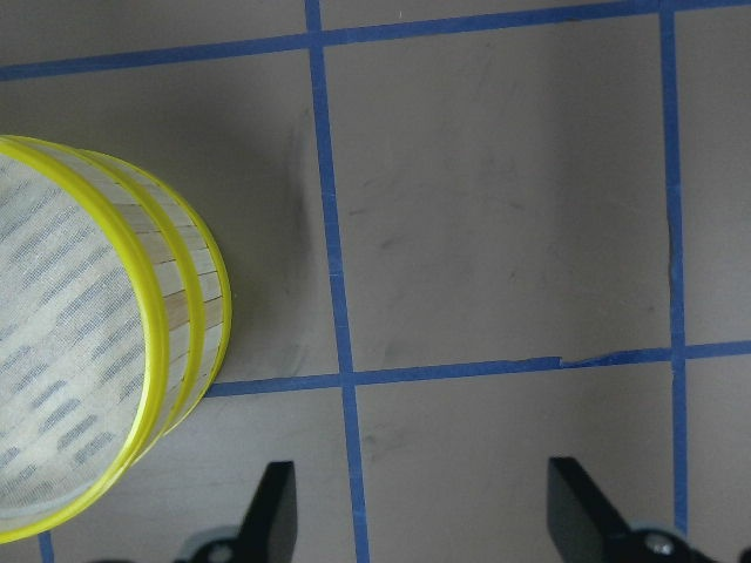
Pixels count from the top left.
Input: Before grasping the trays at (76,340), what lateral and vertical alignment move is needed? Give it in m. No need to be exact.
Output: left: 0.18 meters, up: 0.01 meters
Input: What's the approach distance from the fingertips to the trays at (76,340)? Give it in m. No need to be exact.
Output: 0.14 meters
